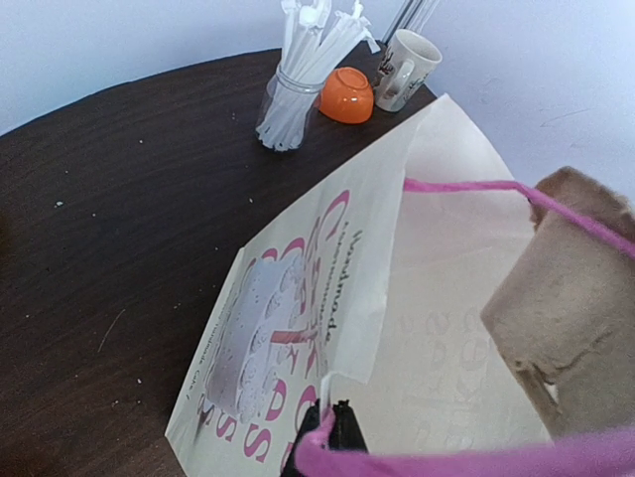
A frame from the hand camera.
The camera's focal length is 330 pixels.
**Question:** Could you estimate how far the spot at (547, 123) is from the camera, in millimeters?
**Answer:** Its depth is about 559 mm.

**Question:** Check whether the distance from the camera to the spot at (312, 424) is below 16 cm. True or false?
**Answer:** true

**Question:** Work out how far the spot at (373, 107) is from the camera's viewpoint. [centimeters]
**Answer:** That's 57.7 cm.

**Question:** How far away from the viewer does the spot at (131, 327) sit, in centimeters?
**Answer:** Roughly 30.3 cm from the viewpoint.

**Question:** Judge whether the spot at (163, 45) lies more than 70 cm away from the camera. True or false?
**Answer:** false

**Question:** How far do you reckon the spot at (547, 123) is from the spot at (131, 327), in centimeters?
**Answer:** About 78.9 cm, straight-line.

